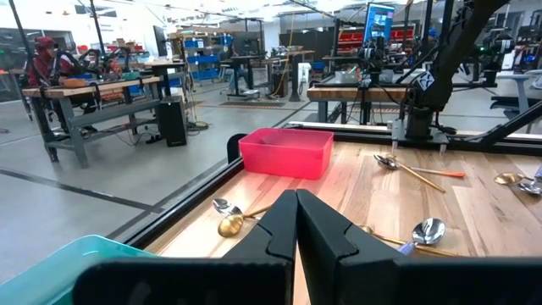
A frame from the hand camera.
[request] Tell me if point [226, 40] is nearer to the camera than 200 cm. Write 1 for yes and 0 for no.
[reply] 0
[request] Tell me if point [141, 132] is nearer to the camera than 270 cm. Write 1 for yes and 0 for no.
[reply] 0
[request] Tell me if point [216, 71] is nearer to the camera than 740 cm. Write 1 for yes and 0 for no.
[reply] 1
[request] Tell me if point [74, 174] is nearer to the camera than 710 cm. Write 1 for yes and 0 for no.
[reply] 1
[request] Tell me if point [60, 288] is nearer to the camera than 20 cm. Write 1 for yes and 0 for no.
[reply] 0
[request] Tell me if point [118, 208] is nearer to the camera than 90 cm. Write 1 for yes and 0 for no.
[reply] 0
